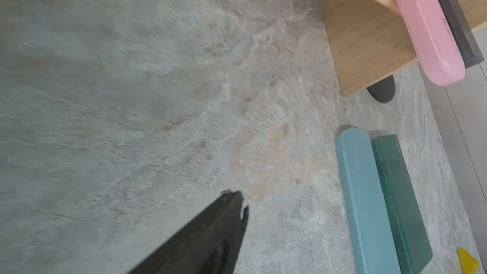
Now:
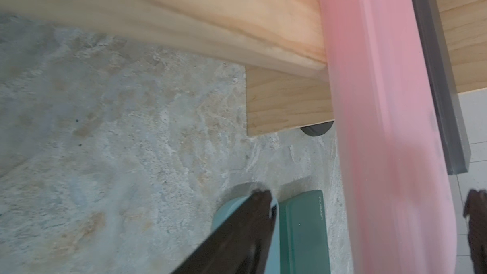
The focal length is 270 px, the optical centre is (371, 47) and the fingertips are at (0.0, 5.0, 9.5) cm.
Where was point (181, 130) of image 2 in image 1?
[309, 88]
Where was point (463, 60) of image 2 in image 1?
[471, 8]
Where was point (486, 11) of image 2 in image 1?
out of view
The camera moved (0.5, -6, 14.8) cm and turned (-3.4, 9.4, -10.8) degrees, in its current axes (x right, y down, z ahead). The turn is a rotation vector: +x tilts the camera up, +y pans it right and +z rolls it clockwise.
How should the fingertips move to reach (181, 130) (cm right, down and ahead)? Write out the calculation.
Same point in image 1: (309, 88)
Lens distortion: small
Without the rotation = (309, 88) rotated by (3.4, -9.4, 10.8) degrees = (255, 56)
Parallax in x = 255 - 181 = 74 px
Pixels from centre = 255 - 371 = -116 px
Depth = (focal length · move right - pixels from centre · move ahead) / parallax = (270 · 0.5 - (-116) · 14.8) / 74 = (135 - (-1716.8)) / 74 = 1851.8 / 74 = 25.0 cm
Right of the camera ≈ -17.5 cm
Down from the camera ≈ 7.1 cm
Offset = (right, down, depth) - fingertips = (-17.5, 7.1, 25.0) - (0.0, 5.0, 9.5) = (-17.5, 2.1, 15.5) cm
Between the fingers? no
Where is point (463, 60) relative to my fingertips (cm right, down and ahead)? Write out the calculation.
Same point in image 1: (471, 8)
Lens distortion: small, but non-square pixels can throw off triangulation
Depth ≈ 22.6 cm
Right of the camera = (x - centre x) · depth / focal length = (463 - 371) · 22.6 / 270 = 7.7 cm
Down from the camera = (y - centre y) · depth / focal length = (60 - 47) · 22.6 / 270 = 1.1 cm
Offset = (right, down, depth) - fingertips = (7.7, 1.1, 22.6) - (0.0, 5.0, 9.5) = (7.7, -3.9, 13.1) cm
Between the fingers? no
